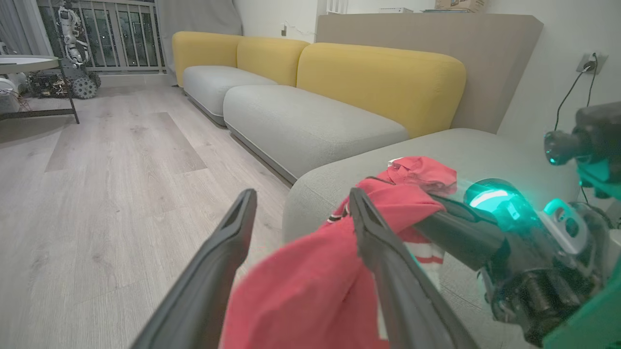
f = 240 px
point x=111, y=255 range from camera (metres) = 0.753
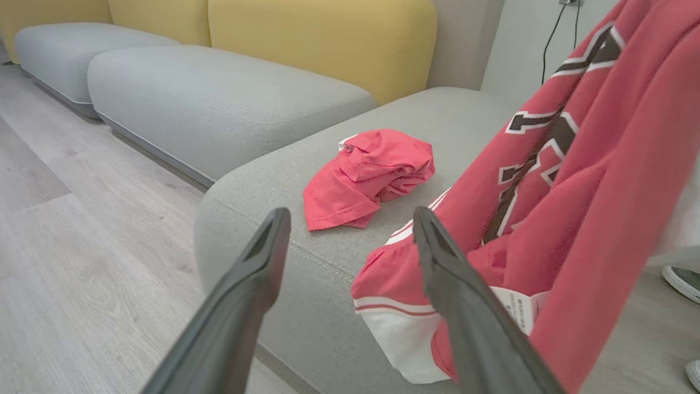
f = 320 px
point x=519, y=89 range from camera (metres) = 1.323
